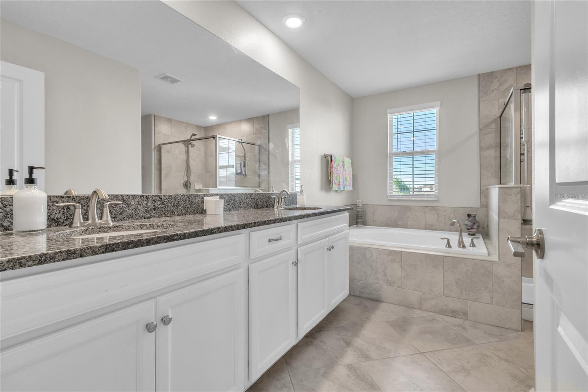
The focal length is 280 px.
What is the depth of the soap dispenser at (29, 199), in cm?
98.9
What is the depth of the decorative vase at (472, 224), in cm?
332.8
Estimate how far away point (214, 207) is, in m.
1.808
